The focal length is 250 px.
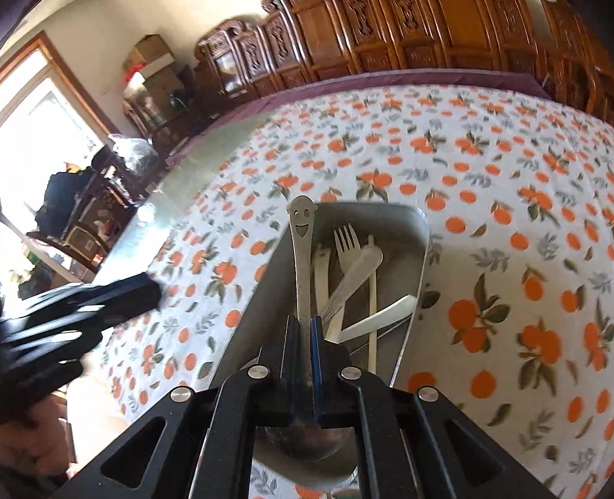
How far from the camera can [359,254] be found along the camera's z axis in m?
0.227

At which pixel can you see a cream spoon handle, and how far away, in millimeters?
[366, 261], 207 millimeters

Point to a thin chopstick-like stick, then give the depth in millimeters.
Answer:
(373, 291), 201 millimeters

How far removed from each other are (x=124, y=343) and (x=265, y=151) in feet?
1.506

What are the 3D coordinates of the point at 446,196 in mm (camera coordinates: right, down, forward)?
(154, -60, 238)

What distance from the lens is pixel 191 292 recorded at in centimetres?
31.4

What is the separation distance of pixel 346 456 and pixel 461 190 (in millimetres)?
281

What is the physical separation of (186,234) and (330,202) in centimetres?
30.9

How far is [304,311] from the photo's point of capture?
0.124 metres

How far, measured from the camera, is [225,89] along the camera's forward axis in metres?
1.440

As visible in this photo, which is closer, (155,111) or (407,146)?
(407,146)

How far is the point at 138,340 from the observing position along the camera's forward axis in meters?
0.306

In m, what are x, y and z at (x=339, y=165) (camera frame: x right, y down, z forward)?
(0.047, -0.123, 0.345)

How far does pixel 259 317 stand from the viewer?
7.76 inches

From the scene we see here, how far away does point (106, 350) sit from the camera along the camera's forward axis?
0.332 m

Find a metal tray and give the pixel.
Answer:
[420, 249]

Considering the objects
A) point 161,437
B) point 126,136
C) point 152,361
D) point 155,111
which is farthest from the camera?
point 126,136

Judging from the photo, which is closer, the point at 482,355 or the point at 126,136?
the point at 482,355

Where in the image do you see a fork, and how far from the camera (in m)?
(348, 243), 0.237 m

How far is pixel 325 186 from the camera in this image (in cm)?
32.7

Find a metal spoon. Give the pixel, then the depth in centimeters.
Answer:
(300, 249), 13.3 centimeters

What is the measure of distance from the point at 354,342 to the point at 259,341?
0.259ft
